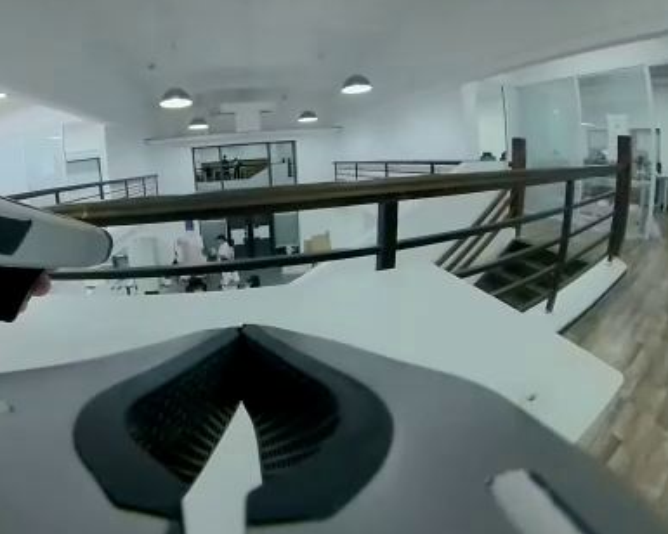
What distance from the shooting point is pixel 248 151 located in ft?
20.037

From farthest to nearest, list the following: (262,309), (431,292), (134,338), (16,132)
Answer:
(16,132)
(431,292)
(262,309)
(134,338)

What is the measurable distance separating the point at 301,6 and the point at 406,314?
4.155 metres

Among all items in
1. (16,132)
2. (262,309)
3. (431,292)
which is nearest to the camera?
(262,309)

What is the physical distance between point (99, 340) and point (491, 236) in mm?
3960

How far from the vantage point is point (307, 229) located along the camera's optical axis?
325.92 inches

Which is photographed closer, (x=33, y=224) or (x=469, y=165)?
(x=33, y=224)

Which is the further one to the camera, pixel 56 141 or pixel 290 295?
pixel 56 141

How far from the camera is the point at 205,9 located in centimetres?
207.9

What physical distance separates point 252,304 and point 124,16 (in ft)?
13.401

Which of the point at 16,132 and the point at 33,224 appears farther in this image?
the point at 16,132

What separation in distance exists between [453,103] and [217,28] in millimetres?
4044

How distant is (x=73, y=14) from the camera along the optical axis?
112.6 cm

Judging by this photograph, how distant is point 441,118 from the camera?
4.283 meters

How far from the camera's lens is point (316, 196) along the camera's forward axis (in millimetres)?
768

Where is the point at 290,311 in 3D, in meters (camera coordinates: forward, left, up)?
(0.611, 0.096, -0.103)

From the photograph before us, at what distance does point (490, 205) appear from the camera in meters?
3.251

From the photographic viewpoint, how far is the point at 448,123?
421.8 centimetres

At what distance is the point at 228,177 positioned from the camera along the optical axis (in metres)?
6.178

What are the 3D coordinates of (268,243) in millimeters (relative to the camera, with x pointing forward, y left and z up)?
(7968, 2007, 689)

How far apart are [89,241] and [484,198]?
3787 mm

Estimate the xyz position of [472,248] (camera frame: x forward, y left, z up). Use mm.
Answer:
(3395, -1769, 169)

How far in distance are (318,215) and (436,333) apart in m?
7.878
